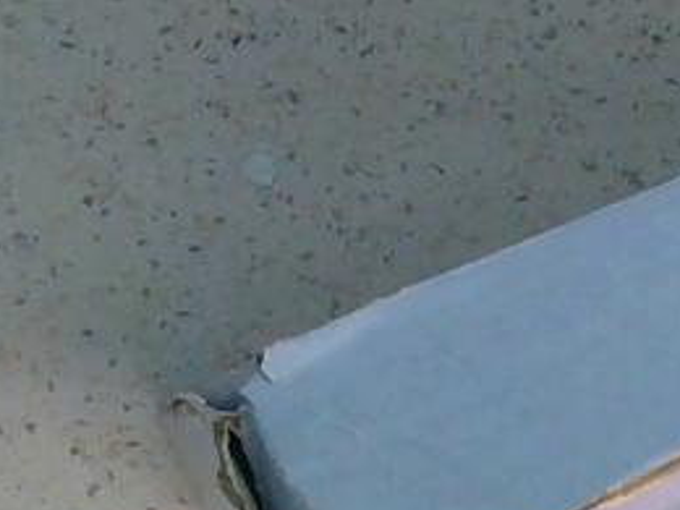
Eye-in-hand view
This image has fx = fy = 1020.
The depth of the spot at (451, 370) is 4 inches.
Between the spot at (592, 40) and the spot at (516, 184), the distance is 2 inches.
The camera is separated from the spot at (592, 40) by 10 inches.
